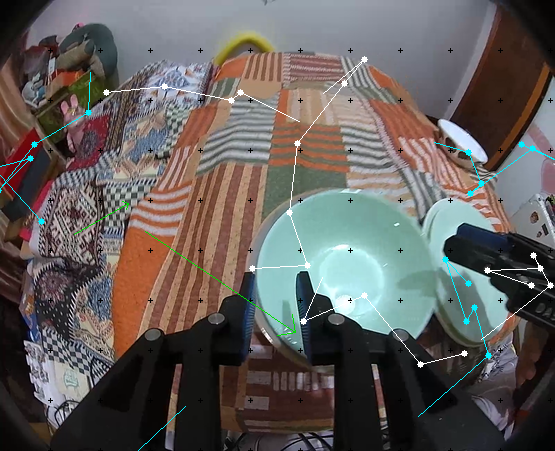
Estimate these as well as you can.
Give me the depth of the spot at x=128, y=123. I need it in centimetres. 46.1 centimetres
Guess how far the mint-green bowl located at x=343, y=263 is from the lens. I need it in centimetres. 18.3 centimetres
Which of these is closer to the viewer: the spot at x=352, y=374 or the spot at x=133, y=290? The spot at x=352, y=374
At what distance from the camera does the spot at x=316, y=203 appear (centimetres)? 17.5 centimetres
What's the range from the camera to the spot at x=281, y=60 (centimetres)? 56.3 centimetres
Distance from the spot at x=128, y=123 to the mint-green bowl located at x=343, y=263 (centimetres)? 65.9 centimetres
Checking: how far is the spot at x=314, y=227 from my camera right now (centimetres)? 17.8 centimetres
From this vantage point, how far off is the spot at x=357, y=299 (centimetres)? 16.8 centimetres
